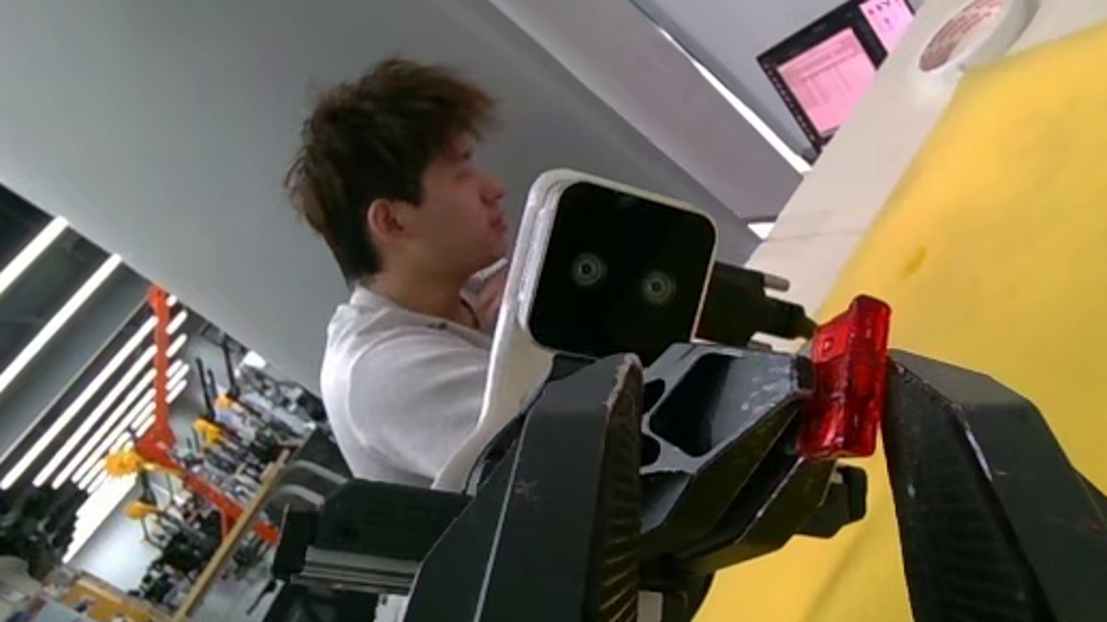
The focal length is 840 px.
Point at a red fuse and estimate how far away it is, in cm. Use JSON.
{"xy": [845, 375], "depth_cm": 9.9}
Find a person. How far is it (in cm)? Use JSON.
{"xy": [415, 291], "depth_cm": 91.0}
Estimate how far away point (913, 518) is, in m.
0.086
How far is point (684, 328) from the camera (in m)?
0.223
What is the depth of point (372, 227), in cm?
89.0
